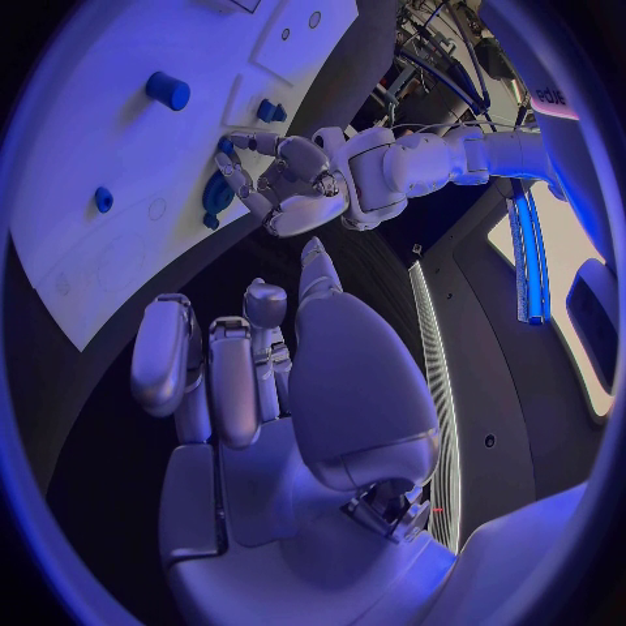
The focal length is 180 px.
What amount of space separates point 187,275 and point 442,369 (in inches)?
84.14

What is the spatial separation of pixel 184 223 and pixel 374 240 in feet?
7.70

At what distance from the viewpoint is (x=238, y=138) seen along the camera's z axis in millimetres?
158

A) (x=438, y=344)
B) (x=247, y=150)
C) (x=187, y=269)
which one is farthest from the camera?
(x=438, y=344)

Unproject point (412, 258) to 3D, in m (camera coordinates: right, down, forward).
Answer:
(1.832, -0.739, 2.696)

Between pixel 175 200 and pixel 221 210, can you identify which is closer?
pixel 175 200

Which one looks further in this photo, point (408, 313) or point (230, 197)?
point (408, 313)

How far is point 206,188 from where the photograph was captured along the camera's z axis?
0.630ft

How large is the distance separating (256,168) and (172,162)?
0.18 meters

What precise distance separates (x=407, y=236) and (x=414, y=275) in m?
0.53

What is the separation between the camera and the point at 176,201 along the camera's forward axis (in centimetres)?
15.9

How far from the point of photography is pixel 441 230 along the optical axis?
7.636ft

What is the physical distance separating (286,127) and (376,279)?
1.60 meters

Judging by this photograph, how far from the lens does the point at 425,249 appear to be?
2.56 meters

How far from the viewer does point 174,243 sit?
197 mm

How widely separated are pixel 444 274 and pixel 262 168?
2669 mm

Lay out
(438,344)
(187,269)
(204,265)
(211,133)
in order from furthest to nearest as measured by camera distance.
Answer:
1. (438,344)
2. (204,265)
3. (187,269)
4. (211,133)

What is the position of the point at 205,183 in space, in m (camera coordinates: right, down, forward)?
(-0.137, -0.137, 0.186)

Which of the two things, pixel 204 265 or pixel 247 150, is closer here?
pixel 247 150

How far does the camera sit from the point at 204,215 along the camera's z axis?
226 millimetres

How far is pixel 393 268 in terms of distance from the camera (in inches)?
87.11

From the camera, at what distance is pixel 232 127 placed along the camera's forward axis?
0.521 feet

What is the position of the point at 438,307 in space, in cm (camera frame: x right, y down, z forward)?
(169.6, -4.6, 190.2)
